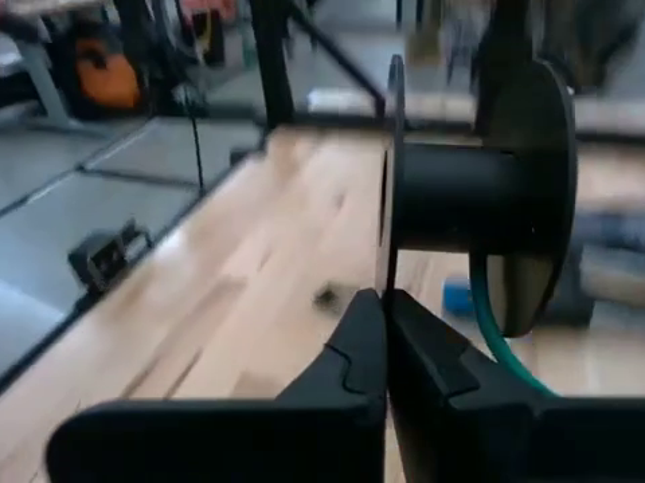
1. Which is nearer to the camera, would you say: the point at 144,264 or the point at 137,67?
the point at 144,264
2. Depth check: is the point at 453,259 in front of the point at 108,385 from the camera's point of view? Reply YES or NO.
NO
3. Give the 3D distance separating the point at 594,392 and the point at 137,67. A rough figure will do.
86 cm
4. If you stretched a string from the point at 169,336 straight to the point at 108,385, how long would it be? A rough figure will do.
6 cm
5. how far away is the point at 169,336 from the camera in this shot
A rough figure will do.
40 cm
